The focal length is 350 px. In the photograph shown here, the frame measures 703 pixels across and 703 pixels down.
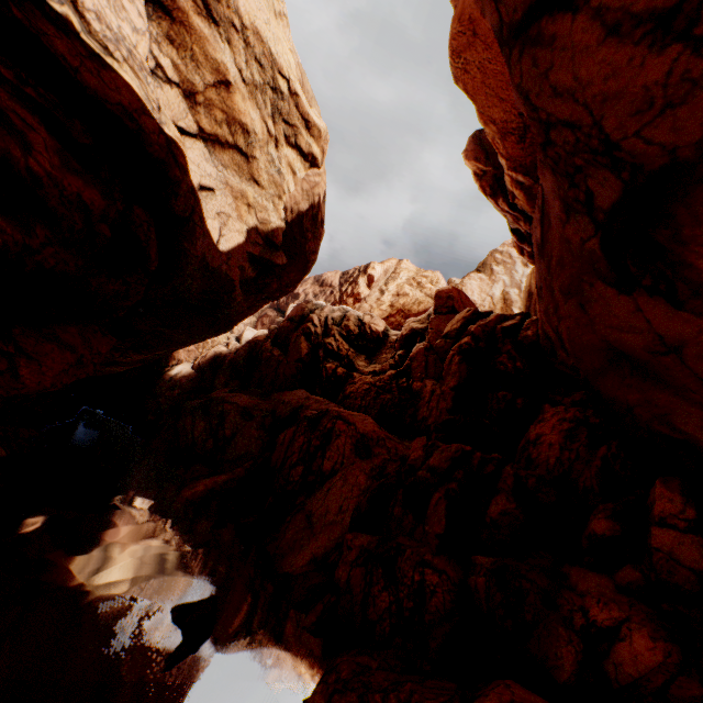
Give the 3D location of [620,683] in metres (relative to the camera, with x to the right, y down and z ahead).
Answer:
(6.01, 7.43, 7.86)

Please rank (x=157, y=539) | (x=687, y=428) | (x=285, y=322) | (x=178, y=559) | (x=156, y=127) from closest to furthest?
(x=687, y=428), (x=156, y=127), (x=178, y=559), (x=157, y=539), (x=285, y=322)

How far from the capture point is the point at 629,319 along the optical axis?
763 centimetres

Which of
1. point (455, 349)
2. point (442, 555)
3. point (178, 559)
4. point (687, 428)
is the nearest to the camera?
point (687, 428)

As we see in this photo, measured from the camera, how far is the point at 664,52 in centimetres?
375

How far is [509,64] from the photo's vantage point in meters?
5.73

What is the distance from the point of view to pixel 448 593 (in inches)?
441

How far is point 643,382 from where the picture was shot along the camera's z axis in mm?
8609

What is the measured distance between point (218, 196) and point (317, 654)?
17946 mm

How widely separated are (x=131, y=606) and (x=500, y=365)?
869 inches

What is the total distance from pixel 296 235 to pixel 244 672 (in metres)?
20.1

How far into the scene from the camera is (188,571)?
14.1m

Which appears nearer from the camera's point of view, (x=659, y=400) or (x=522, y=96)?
(x=522, y=96)

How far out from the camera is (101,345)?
30.9ft

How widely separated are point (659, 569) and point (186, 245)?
17.3 meters

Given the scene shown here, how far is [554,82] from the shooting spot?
188 inches

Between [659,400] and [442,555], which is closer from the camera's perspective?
[659,400]

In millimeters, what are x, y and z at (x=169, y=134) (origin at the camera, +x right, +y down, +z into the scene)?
(-5455, -6509, 10547)

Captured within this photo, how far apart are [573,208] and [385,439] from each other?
626 inches

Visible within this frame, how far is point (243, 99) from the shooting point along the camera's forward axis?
1521 cm

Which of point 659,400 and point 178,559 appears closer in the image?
point 659,400

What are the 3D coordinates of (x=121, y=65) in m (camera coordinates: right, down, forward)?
(-5.82, -7.24, 8.89)

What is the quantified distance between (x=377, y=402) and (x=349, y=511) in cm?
1115
